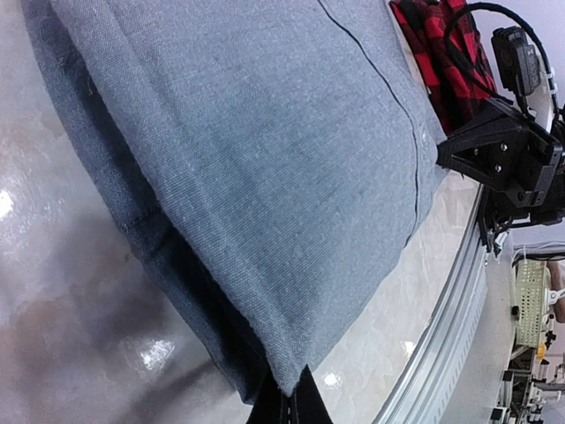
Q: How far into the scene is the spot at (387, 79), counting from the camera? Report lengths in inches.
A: about 8.4 in
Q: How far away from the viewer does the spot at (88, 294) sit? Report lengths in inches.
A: about 3.3 in
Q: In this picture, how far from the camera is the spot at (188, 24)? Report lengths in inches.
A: about 4.2 in
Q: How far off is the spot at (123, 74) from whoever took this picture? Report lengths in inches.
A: about 3.2 in
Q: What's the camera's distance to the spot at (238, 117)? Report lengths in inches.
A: about 4.7 in
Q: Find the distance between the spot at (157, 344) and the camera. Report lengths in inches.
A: about 3.8 in
